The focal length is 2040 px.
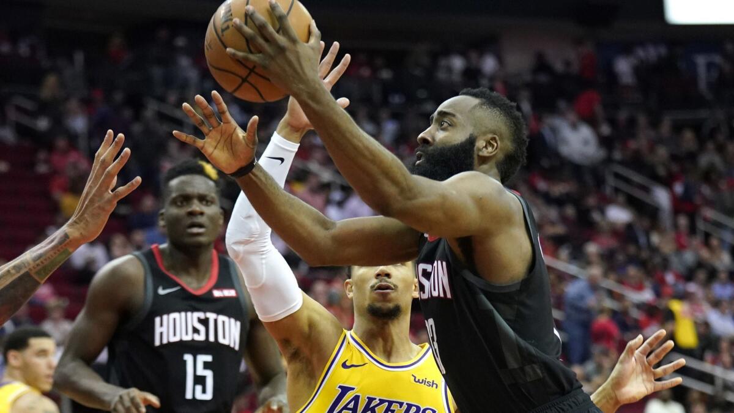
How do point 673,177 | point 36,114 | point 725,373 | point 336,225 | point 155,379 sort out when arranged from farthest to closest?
point 673,177 → point 36,114 → point 725,373 → point 155,379 → point 336,225

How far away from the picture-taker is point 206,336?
33.9 ft

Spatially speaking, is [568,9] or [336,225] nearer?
[336,225]

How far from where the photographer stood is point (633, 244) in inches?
1341

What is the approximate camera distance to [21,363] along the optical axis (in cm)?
1205

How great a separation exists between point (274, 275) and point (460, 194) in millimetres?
2404

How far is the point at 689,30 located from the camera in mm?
48781

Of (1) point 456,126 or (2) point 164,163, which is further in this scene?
(2) point 164,163

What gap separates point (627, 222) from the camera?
35.0 meters

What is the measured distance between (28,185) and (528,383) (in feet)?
78.6

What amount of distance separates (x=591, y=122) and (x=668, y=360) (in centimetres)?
1559

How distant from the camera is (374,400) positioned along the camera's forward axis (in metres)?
9.05

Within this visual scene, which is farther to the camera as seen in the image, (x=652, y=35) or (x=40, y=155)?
(x=652, y=35)

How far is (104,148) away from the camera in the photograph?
290 inches

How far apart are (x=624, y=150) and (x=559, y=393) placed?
3405 centimetres

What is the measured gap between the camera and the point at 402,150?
3519cm

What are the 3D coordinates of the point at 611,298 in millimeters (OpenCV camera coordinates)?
(3554, 1340, 29562)

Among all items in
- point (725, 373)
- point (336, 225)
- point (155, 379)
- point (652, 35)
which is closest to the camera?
point (336, 225)

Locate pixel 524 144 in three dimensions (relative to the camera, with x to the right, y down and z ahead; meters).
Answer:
(0.59, -0.23, 7.67)

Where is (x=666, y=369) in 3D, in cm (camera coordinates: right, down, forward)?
(127, 69, 862)

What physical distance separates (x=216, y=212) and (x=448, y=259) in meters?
3.98

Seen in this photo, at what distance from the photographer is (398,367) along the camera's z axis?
939 cm

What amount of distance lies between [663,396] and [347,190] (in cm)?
882
